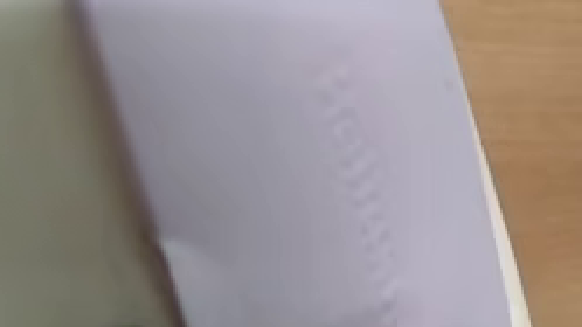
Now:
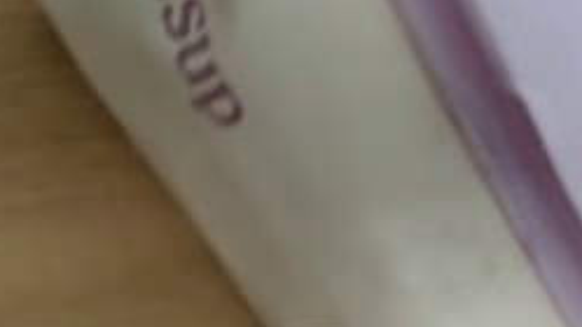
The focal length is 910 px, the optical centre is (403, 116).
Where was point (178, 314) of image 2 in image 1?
out of view
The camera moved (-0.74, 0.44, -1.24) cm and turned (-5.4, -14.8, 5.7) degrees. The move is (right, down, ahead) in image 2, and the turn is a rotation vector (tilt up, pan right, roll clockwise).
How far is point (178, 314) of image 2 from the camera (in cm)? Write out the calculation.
Same point in image 1: out of view, so can't triangulate
Depth by eye ~ 20.5 cm
